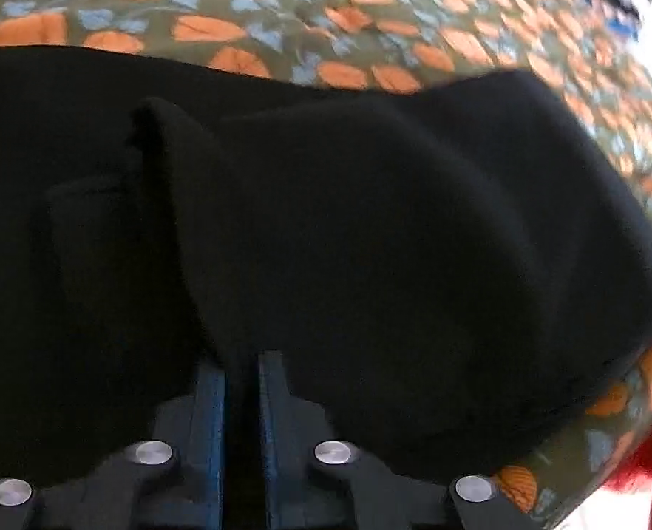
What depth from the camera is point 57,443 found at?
0.104 m

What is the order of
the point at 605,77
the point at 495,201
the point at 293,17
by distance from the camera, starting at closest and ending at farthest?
1. the point at 495,201
2. the point at 293,17
3. the point at 605,77

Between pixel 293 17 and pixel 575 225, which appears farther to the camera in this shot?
pixel 293 17

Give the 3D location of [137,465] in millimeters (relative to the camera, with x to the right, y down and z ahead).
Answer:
(-31, 35, 69)

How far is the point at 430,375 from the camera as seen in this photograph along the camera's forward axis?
0.485ft

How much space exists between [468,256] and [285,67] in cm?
14.0

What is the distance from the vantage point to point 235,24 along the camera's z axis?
0.237m

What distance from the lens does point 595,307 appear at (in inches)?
7.06

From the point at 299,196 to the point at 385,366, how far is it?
6.4 cm

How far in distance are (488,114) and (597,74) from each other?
37.8 centimetres

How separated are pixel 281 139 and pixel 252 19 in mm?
130

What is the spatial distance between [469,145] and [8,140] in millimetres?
192

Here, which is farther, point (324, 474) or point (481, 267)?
point (481, 267)

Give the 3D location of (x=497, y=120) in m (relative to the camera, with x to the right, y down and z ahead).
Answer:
(0.089, -0.070, 0.212)

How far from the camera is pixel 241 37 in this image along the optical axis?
0.230m

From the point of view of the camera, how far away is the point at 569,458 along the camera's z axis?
164 millimetres

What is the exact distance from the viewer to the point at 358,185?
0.165 metres

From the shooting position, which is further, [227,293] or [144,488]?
[227,293]

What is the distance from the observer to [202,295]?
0.118m

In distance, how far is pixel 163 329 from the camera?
0.406ft

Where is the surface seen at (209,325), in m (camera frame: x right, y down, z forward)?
(-0.029, 0.016, 0.114)

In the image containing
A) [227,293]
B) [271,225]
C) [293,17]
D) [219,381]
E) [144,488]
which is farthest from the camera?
[293,17]

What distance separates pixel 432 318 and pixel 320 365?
45mm
